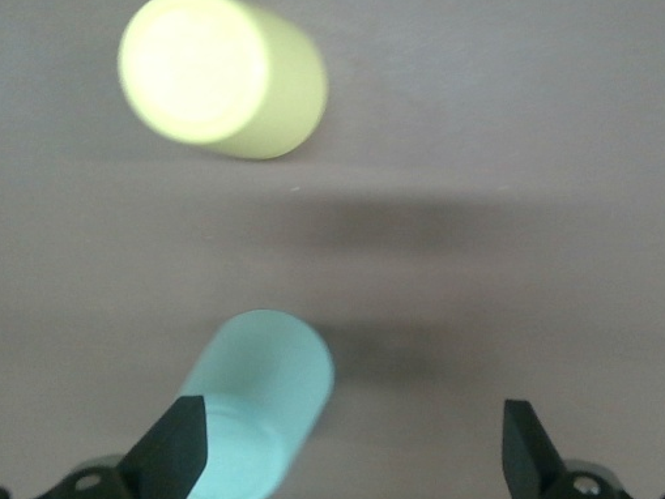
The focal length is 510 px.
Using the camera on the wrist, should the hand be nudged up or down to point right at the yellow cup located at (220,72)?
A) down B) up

B

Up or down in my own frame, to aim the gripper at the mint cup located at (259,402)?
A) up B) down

B

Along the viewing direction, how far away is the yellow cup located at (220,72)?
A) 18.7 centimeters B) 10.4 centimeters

A

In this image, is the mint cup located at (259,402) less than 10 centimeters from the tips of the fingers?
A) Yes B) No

A

